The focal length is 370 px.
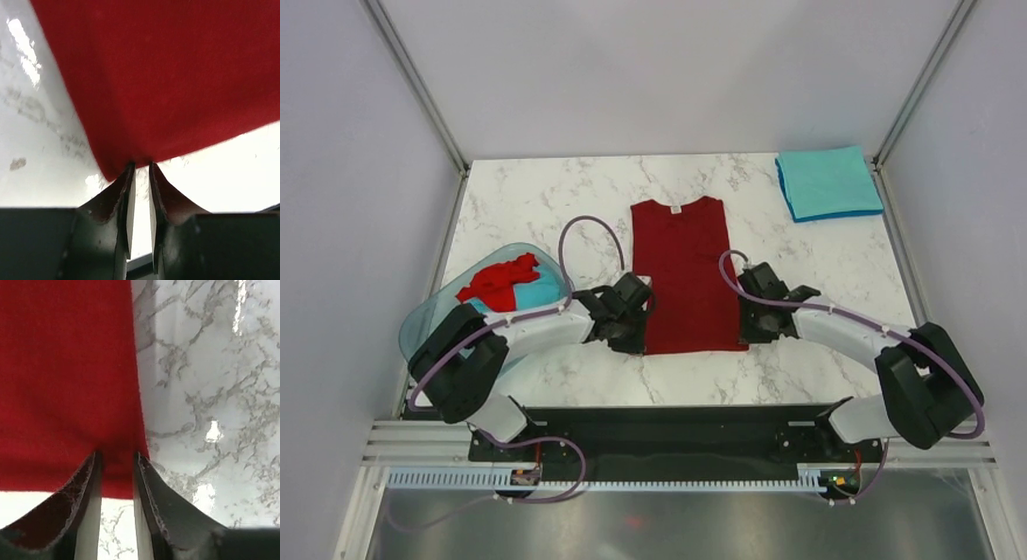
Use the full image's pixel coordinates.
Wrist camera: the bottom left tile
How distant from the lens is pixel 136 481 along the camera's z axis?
123 mm

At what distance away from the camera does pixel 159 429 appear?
15.0 centimetres

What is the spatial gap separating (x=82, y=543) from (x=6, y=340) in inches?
3.80

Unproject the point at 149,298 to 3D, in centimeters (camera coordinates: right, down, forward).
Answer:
(0.3, -4.1, 12.5)

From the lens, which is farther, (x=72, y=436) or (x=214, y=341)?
(x=72, y=436)

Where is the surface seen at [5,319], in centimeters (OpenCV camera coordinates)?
(-5.1, -3.9, 13.7)

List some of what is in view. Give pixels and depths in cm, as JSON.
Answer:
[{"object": "hem", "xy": [115, 460], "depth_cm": 16.1}]

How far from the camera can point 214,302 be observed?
12.3 centimetres

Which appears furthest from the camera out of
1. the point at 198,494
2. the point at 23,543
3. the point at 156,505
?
the point at 198,494

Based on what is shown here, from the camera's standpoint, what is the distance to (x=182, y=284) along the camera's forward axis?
0.398ft

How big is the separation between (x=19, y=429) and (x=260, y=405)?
10.1cm

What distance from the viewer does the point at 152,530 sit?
78mm

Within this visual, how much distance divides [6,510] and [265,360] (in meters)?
0.140

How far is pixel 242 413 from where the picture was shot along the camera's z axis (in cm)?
14.2

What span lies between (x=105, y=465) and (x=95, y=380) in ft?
0.131

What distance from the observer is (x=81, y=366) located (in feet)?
0.463

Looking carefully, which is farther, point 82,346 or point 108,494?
point 108,494

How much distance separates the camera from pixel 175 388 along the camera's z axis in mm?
140
